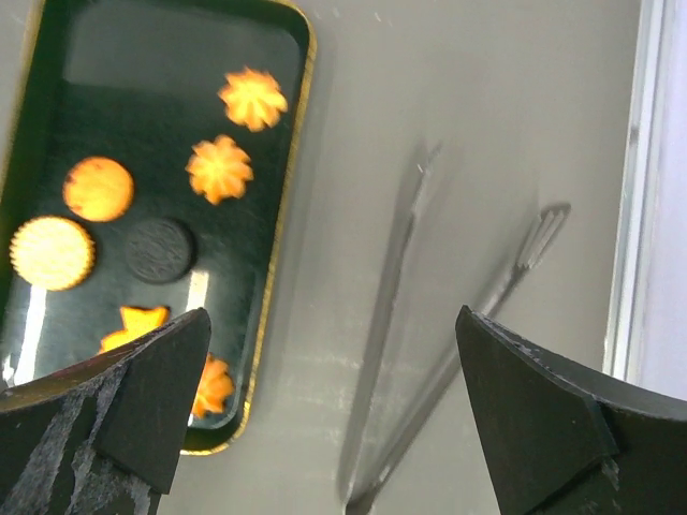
Which way should a virtual pan shift the view, left or right, so that the orange leaf-shaped cookie at x=216, y=386 drifts toward the centre? Left.
If a banner gradually covered the image from the top down, which of the black round cookie at x=158, y=251 or the orange flower-shaped cookie at x=253, y=99 would be hidden first? The orange flower-shaped cookie.
To centre the black round cookie at x=158, y=251 in the frame, would a left or right pan of the camera help? Left.
Scanning upward from the bottom edge of the image, which of the black round cookie at x=158, y=251 or the orange flower-shaped cookie at x=253, y=99 do you hit last? The orange flower-shaped cookie.
In the camera image, which side of the orange leaf-shaped cookie at x=216, y=386, left or right, is the one nearer the gripper? Right.
